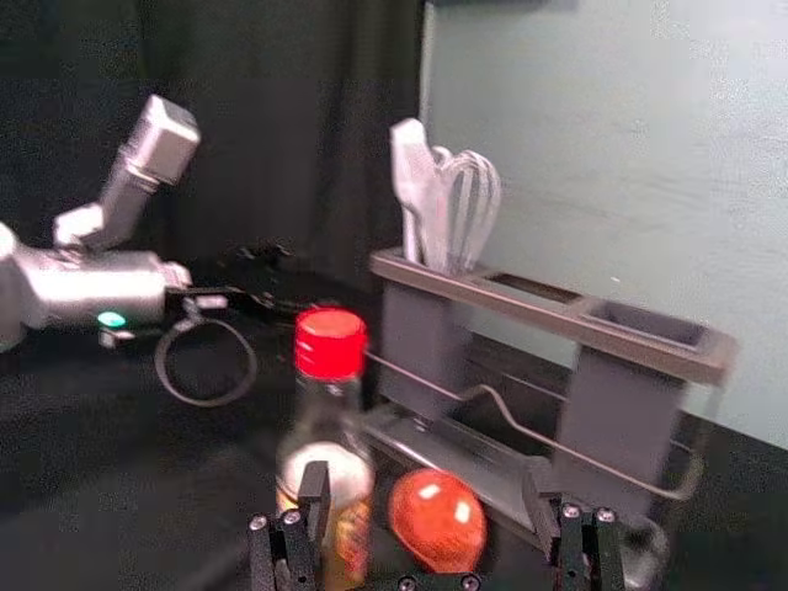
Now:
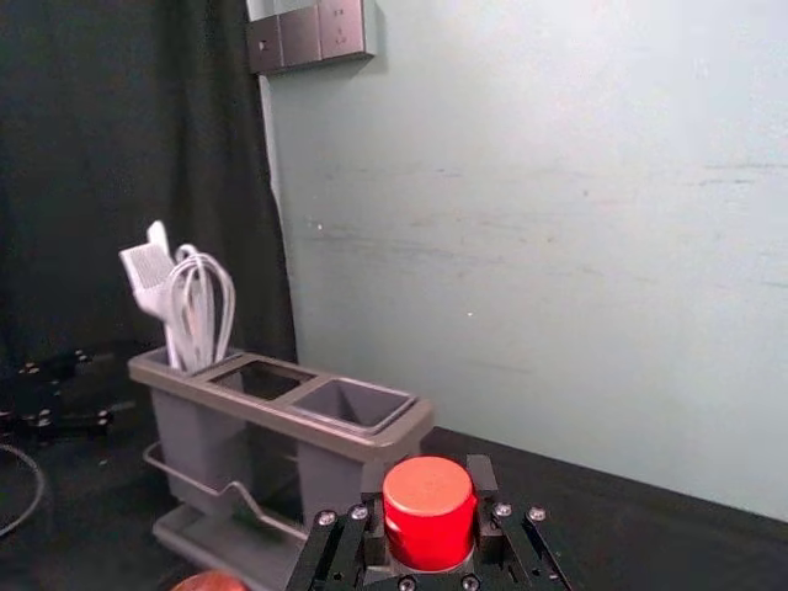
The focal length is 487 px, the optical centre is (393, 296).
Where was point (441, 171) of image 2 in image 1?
[615, 125]
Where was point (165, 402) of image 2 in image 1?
[406, 300]
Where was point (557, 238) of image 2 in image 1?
[738, 210]
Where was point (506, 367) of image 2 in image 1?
hidden
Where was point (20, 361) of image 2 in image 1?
[176, 257]
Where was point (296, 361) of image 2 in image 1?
hidden
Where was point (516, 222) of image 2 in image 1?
[692, 188]
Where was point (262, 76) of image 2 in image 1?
[430, 5]
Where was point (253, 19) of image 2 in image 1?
out of view
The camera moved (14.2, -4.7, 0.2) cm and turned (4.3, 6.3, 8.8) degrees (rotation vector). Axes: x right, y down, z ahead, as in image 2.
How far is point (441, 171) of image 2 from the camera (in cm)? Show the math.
Match in image 1: (615, 125)
Lens distortion: small
Without the rotation = (615, 125) rotated by (-4.3, -6.3, -8.8) degrees = (525, 145)
Shift in x = 525 - 441 = 84 px
Pixels from centre = 525 - 393 = 132 px
Depth = (focal length × move right - pixels from centre × move ahead) / shift = (487 × 14.2 - 132 × 0.2) / 84 = (6915.4 - 26.4) / 84 = 6889 / 84 = 82.0 cm
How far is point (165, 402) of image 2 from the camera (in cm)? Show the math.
Match in image 1: (406, 300)
Lens distortion: small
Without the rotation = (406, 300) rotated by (-4.3, -6.3, -8.8) degrees = (356, 339)
Shift in x = 356 - 165 = 191 px
Pixels from centre = 356 - 393 = -37 px
Depth = (focal length × move right - pixels from centre × move ahead) / shift = (487 × 14.2 - (-37) × 0.2) / 191 = (6915.4 - (-7.4)) / 191 = 6922.8 / 191 = 36.2 cm
